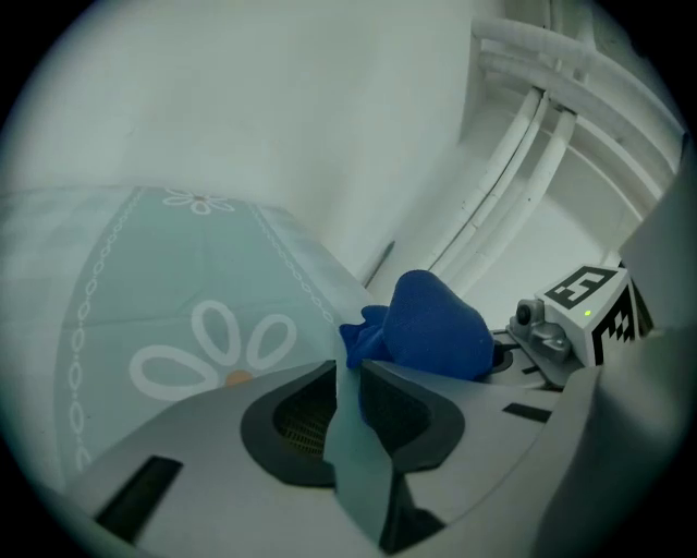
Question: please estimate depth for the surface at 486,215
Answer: approximately 53.3 centimetres

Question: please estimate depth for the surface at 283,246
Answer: approximately 28.0 centimetres

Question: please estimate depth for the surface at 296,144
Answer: approximately 35.5 centimetres

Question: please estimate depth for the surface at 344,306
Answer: approximately 23.3 centimetres

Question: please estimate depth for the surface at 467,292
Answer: approximately 70.1 centimetres

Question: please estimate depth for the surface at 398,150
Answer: approximately 55.2 centimetres

